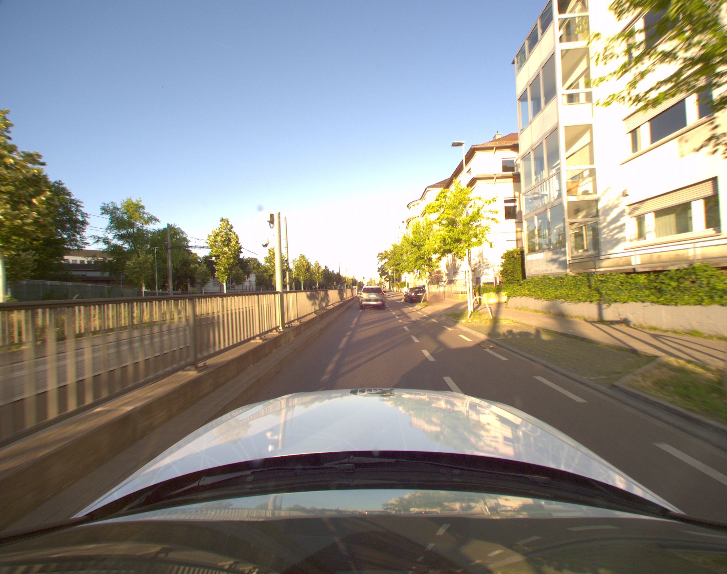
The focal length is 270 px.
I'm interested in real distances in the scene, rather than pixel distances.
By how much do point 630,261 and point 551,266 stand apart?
8.22 feet

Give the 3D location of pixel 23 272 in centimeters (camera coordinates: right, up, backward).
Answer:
(-2306, 88, -1816)

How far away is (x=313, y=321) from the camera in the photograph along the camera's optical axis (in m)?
9.99

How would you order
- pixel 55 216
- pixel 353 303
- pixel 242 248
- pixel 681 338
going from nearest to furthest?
pixel 681 338 < pixel 55 216 < pixel 242 248 < pixel 353 303

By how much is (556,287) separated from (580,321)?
2.41m

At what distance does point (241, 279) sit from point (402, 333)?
4560 centimetres

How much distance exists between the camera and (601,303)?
27.7ft

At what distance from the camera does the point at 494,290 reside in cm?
1741

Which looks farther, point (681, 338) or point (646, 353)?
point (681, 338)

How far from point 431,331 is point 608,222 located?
319 inches

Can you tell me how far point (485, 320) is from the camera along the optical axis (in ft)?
33.4

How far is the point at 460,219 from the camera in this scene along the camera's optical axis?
11321mm

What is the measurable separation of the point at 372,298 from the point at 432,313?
14.9 feet

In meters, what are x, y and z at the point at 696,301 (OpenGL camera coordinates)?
(7.18, -0.35, -5.95)

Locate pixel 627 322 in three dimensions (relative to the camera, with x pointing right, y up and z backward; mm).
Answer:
(7263, -1035, -7630)

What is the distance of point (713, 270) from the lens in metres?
6.15

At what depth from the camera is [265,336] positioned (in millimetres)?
5975

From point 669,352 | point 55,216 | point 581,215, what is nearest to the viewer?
point 669,352

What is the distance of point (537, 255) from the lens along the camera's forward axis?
12705 mm

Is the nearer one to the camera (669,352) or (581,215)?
(669,352)

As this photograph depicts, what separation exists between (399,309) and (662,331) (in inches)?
507

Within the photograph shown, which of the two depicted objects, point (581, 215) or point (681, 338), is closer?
point (681, 338)

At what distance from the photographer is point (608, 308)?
8216 millimetres
